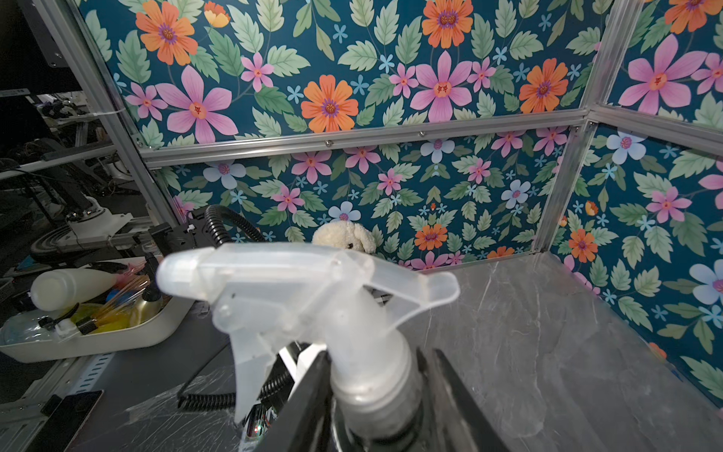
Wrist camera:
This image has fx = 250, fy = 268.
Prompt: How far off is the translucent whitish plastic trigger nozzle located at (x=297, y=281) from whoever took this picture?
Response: Approx. 0.078 metres

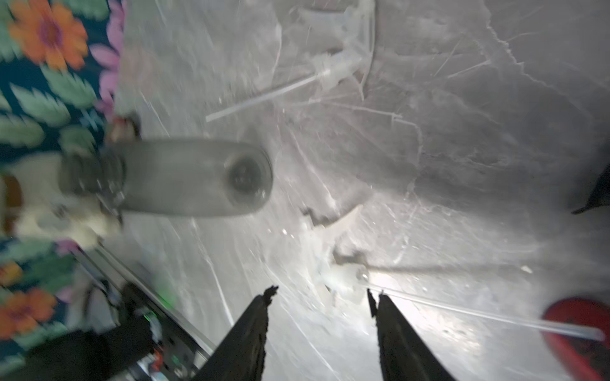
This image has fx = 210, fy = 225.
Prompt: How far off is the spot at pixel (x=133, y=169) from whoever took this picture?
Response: Approx. 0.151 metres

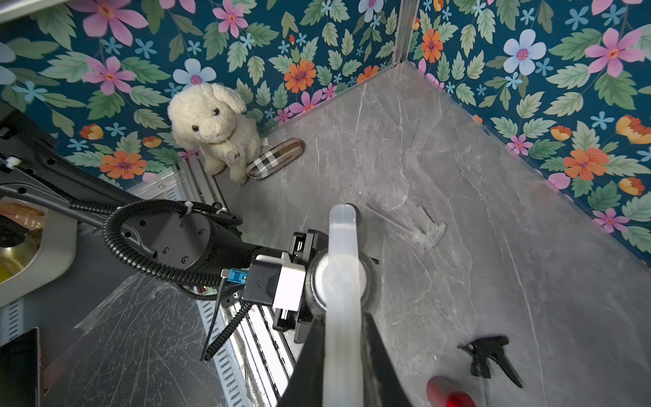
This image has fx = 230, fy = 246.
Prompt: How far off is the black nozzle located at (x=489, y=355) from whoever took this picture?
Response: Approx. 0.423 metres

